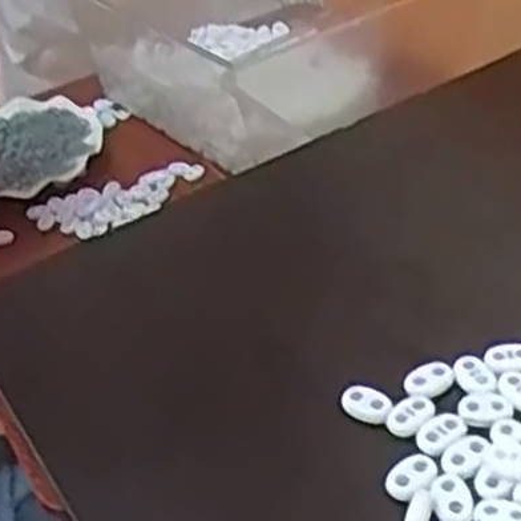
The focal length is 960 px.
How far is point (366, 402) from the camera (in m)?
0.407
